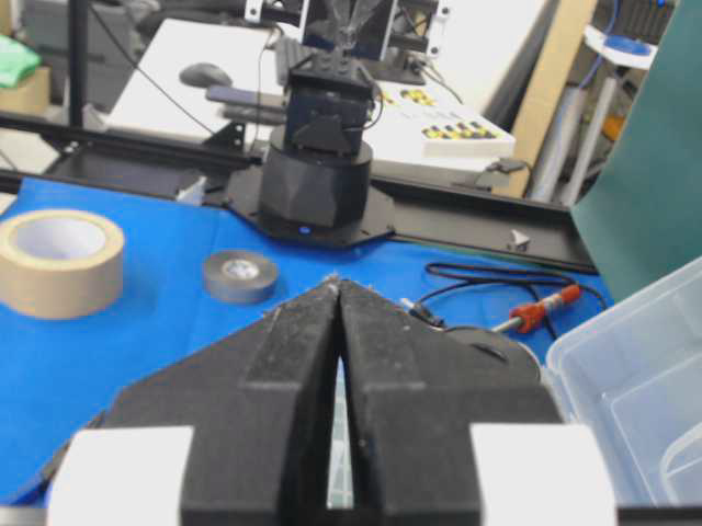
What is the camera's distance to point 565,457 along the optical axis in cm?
7.5

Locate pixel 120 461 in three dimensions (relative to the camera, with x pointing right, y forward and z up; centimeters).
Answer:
(-2.4, 7.7, -2.0)

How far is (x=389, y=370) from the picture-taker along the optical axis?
97mm

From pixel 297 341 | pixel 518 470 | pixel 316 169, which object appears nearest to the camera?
pixel 518 470

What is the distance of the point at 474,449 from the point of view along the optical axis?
0.077 metres

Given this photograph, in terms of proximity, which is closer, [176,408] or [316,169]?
[176,408]

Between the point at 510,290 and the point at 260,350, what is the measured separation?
2.121 ft

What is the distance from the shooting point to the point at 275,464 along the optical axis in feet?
0.254

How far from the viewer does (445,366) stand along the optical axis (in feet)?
0.317

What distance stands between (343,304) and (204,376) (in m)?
0.045

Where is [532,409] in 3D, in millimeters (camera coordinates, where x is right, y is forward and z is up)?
(22, 83, -16)

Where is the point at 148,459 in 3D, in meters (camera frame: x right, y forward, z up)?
(-0.021, 0.077, -0.020)

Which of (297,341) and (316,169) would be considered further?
(316,169)

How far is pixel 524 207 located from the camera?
0.889 m

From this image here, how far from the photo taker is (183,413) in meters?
0.083

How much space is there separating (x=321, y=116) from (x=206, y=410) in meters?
0.633

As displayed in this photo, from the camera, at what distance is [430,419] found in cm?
8.1

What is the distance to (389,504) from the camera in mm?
72

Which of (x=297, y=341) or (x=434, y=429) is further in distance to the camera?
(x=297, y=341)

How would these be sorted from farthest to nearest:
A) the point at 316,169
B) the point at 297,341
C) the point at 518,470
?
1. the point at 316,169
2. the point at 297,341
3. the point at 518,470

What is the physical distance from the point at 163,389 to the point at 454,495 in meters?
0.037
